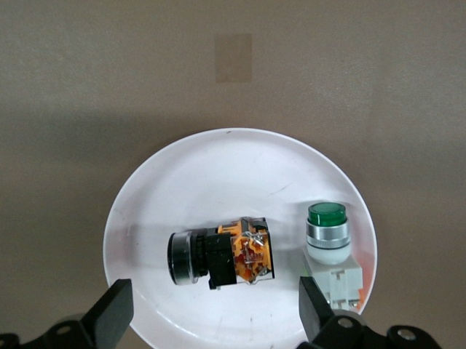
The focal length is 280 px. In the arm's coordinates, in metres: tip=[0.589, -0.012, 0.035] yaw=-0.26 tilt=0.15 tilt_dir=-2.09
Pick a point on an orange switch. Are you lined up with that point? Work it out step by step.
Orange switch: at (226, 259)
Where the gripper would land: (219, 270)
Offset right in the image ≈ 0.004 m
Offset up in the image ≈ 0.007 m
Image right, in the arm's axes = (cos(yaw), sin(yaw)) = (cos(-0.26), sin(-0.26)) = (0.966, -0.257)
Image up, in the arm's axes = (-sin(yaw), cos(yaw)) = (0.257, 0.966)
Move = offset right × image right + offset up × image up = 0.004 × (0.966, -0.257) + 0.007 × (0.257, 0.966) = (0.006, 0.006) m
New position = tip + move = (0.589, -0.012) + (0.006, 0.006) = (0.595, -0.006) m
Length of the move = √(0.006² + 0.006²) = 0.008 m
Lined up (within 0.02 m)? 0.008 < 0.02, so yes
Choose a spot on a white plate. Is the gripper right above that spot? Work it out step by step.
White plate: at (183, 174)
Where the gripper would land: (219, 270)
Offset right in the image ≈ -0.026 m
Offset up in the image ≈ 0.056 m
Image right, in the arm's axes = (cos(yaw), sin(yaw)) = (cos(-0.26), sin(-0.26)) = (0.966, -0.257)
Image up, in the arm's axes = (-sin(yaw), cos(yaw)) = (0.257, 0.966)
Move = offset right × image right + offset up × image up = -0.026 × (0.966, -0.257) + 0.056 × (0.257, 0.966) = (-0.011, 0.061) m
New position = tip + move = (0.589, -0.012) + (-0.011, 0.061) = (0.578, 0.049) m
Length of the move = √((-0.011)² + 0.061²) = 0.062 m
Lined up (within 0.02 m)? 0.062 ≥ 0.02, so no
